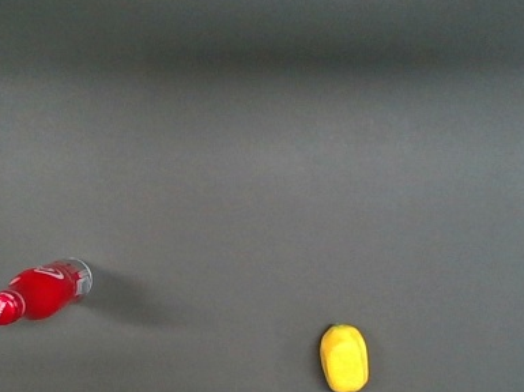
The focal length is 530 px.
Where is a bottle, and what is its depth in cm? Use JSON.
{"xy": [37, 293], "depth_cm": 48.2}
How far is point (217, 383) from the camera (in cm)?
63.4
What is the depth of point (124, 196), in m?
0.608
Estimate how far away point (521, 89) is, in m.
0.577
